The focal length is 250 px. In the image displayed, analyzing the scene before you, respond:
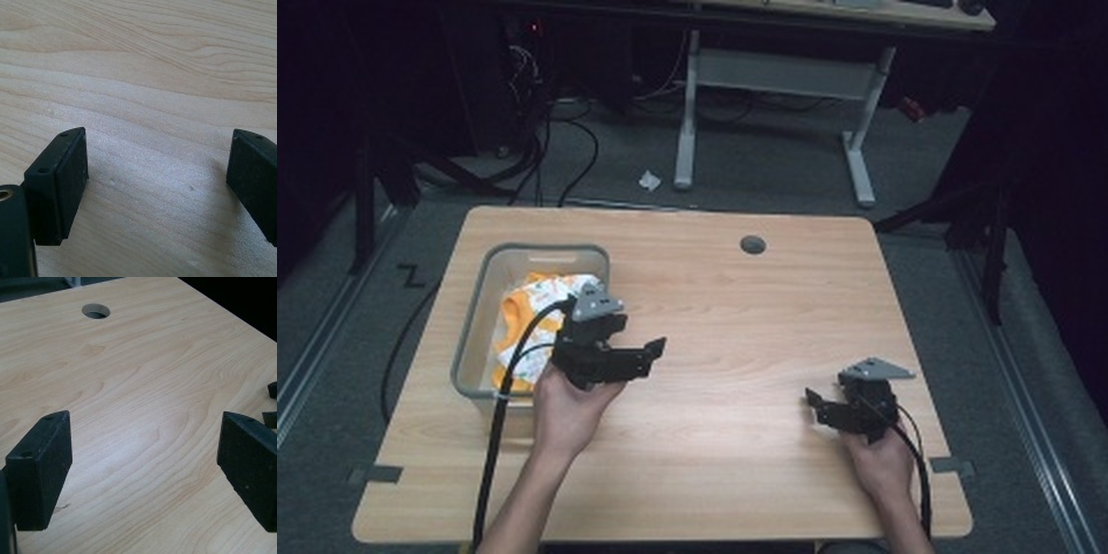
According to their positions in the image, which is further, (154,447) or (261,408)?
(261,408)

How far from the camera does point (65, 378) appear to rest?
32.8cm

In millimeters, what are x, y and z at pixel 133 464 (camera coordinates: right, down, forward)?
(-5, 52, 272)

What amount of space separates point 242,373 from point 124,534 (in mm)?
304

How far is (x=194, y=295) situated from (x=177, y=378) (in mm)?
267

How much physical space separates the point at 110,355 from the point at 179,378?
10.6 cm

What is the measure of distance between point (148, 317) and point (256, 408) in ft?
0.784

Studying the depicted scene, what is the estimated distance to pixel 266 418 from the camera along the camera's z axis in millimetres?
332

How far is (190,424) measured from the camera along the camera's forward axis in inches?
12.65

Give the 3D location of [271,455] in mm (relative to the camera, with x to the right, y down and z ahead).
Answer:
(37, 11, 73)

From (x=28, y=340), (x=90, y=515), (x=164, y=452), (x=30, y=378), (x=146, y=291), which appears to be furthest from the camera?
(x=146, y=291)

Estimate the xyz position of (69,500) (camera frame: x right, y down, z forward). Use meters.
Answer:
(-0.066, 0.081, 0.236)

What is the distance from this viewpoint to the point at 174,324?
17.98 inches

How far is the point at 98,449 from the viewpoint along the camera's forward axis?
0.901 feet

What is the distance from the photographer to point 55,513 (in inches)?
8.92

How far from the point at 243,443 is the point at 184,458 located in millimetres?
209

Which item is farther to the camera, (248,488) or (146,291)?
(146,291)

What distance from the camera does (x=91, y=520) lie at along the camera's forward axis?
23.0cm

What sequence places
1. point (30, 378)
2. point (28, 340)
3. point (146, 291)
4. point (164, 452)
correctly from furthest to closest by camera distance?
point (146, 291) → point (28, 340) → point (30, 378) → point (164, 452)

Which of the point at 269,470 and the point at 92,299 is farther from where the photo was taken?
the point at 92,299

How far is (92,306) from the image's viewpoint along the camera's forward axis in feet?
1.470

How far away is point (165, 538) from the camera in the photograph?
235mm

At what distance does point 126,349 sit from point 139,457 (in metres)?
0.186
